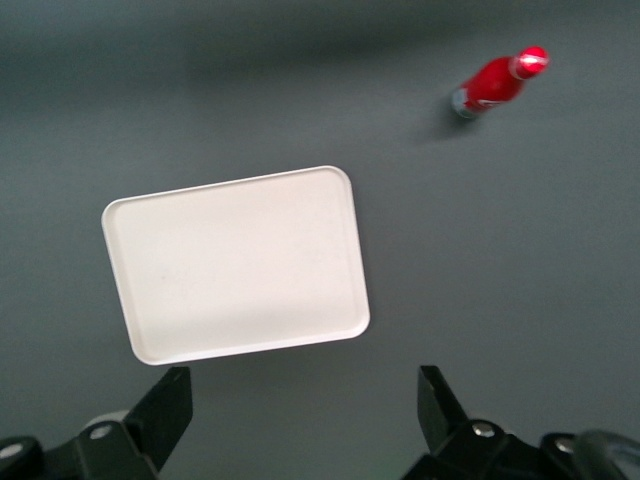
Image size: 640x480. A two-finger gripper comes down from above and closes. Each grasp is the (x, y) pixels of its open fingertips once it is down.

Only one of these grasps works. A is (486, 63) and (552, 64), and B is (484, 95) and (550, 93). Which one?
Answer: A

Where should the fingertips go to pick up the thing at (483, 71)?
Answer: [[501, 52], [524, 94]]

